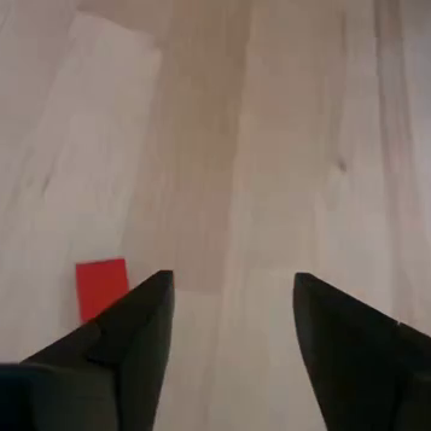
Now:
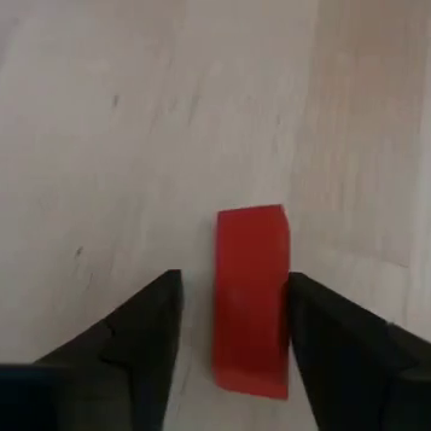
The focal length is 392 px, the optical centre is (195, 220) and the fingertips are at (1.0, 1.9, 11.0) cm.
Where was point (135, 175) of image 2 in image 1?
out of view
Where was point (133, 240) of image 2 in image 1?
out of view
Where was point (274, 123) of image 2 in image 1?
[111, 194]
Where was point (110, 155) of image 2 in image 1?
out of view
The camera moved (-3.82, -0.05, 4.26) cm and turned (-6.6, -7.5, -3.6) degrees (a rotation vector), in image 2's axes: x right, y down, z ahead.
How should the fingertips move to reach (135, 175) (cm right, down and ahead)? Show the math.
Match in image 1: out of view, so can't triangulate
Depth by eye ≈ 11.4 cm
Right of the camera = (x - centre x) * depth / focal length = (135 - 195) * 11.4 / 392 = -1.7 cm
Down from the camera = (y - centre y) * depth / focal length = (175 - 220) * 11.4 / 392 = -1.3 cm
From the fingertips = (right, down, depth) - fingertips = (-1.7, -1.3, 11.4) - (1.0, 1.9, 11.0) = (-2.7, -3.2, 0.4) cm
Between the fingers? no
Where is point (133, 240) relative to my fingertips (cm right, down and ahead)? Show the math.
Match in image 1: out of view, so can't triangulate
Depth by eye ≈ 11.0 cm
Right of the camera = (x - centre x) * depth / focal length = (133 - 195) * 11.0 / 392 = -1.7 cm
Down from the camera = (y - centre y) * depth / focal length = (240 - 220) * 11.0 / 392 = 0.6 cm
From the fingertips = (right, down, depth) - fingertips = (-1.7, 0.6, 11.0) - (1.0, 1.9, 11.0) = (-2.7, -1.3, 0.0) cm
Between the fingers? maybe
